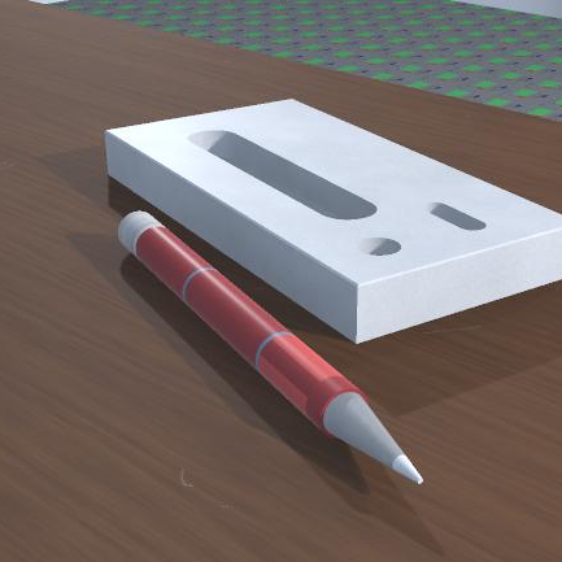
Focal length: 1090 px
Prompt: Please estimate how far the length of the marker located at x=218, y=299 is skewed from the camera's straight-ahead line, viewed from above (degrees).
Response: 28

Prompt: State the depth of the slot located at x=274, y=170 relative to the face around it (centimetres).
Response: 1.0

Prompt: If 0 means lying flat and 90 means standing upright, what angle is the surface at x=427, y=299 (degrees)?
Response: 90

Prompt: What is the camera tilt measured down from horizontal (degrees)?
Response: 25

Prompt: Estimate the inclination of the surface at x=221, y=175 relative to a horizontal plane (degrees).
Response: 0

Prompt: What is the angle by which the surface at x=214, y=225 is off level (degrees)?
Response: 90

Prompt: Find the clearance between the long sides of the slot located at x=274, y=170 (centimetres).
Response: 1.7

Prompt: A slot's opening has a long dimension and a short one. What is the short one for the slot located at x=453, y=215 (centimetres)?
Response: 0.8

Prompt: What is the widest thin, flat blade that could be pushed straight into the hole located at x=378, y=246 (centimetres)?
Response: 1.2

